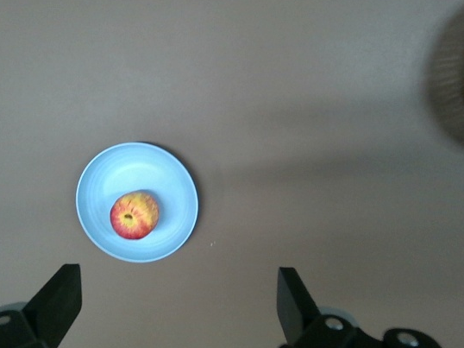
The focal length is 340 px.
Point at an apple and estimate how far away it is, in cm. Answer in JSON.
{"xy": [134, 213], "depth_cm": 49.9}
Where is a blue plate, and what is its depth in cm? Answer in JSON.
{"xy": [173, 174], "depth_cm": 54.2}
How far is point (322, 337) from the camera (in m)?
0.10
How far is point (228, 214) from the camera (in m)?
0.56
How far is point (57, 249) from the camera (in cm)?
58.7
